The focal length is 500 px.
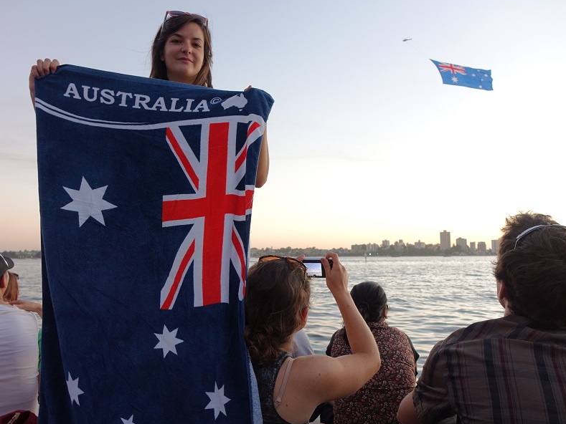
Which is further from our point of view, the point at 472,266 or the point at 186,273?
the point at 472,266

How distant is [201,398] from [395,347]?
1.58m

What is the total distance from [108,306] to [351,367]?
0.82 meters

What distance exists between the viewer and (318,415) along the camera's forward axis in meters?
3.44

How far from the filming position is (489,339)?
148 cm

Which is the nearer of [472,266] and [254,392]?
[254,392]

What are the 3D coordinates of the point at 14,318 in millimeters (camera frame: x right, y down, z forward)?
(-1466, 582, 2659)

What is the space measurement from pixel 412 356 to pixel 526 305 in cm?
147

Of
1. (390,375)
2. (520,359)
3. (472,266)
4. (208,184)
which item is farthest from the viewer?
(472,266)

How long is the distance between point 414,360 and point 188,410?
71.8 inches

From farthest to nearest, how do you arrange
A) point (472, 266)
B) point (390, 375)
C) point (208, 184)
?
point (472, 266), point (390, 375), point (208, 184)

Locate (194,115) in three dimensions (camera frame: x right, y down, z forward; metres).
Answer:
(-0.31, -0.34, 1.74)

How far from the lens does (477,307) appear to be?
1279cm

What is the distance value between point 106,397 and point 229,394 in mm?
412

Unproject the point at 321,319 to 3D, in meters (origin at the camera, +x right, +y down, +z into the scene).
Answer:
(0.85, 2.41, 11.16)

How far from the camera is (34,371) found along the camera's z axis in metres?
2.68

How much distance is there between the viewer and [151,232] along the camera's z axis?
5.51 ft

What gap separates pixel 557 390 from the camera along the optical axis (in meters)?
1.37

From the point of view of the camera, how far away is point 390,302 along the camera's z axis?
47.9 feet

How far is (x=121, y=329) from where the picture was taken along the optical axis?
1614mm

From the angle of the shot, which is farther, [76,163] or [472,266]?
[472,266]

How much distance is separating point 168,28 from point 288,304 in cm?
129

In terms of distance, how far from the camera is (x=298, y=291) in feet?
5.38
